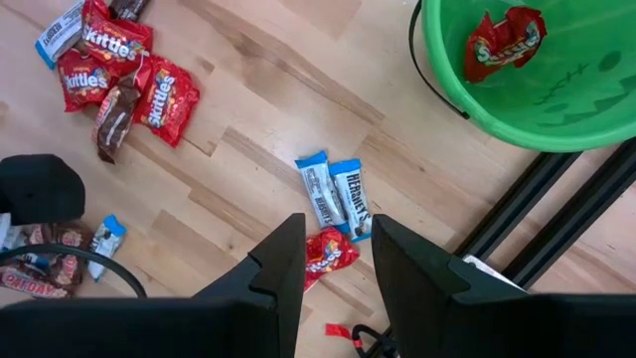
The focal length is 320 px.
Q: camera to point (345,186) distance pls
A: 33.4 centimetres.
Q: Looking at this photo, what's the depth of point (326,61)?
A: 32.6 centimetres.
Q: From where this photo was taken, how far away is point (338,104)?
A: 33.4 centimetres.
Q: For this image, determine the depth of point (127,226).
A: 39.3 centimetres.
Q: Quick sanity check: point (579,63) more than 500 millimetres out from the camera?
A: No.
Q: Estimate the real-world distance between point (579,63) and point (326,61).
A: 21.6 centimetres.
